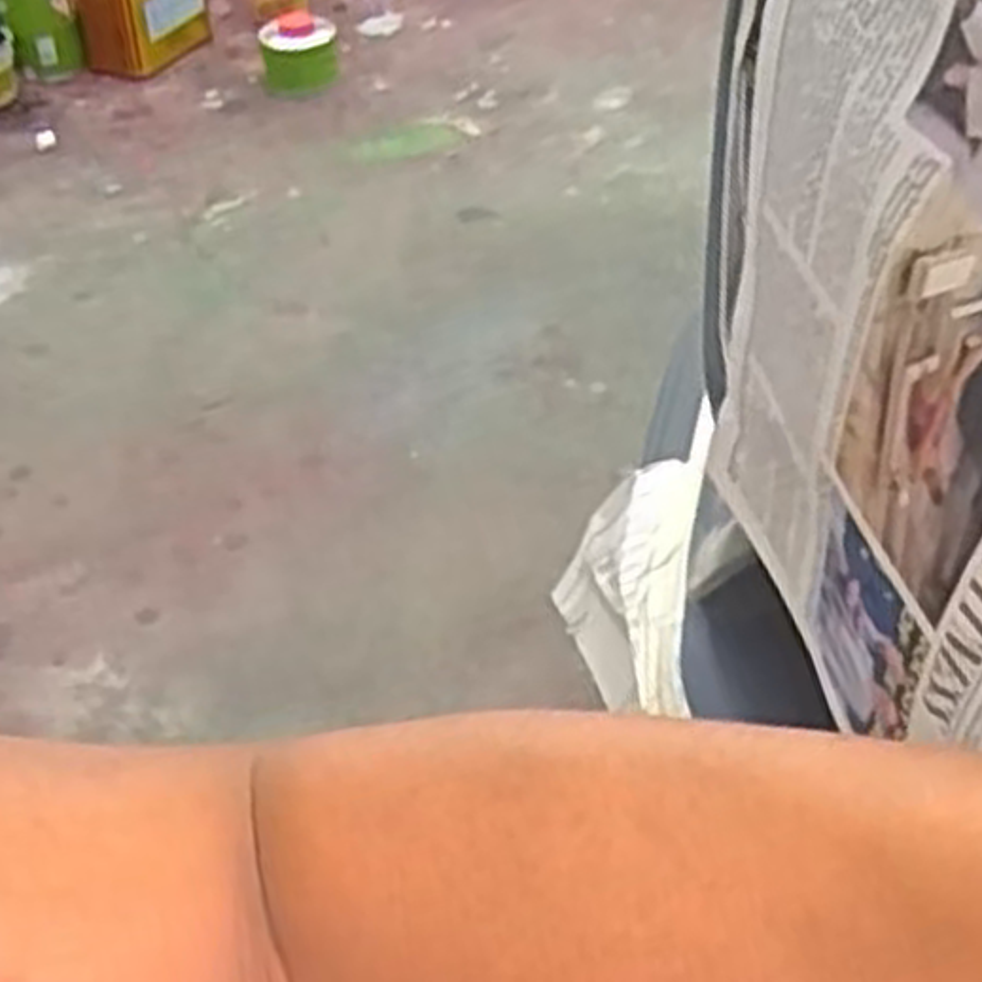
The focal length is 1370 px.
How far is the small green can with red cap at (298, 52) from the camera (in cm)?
168.4
